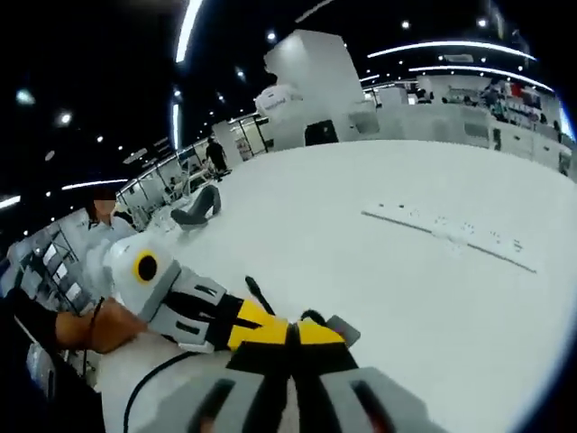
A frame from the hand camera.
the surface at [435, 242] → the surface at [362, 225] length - 11 cm
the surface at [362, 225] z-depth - 26 cm
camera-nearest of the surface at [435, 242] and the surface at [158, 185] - The surface at [435, 242]
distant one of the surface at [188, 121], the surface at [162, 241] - The surface at [188, 121]
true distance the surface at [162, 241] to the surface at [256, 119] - 617 cm
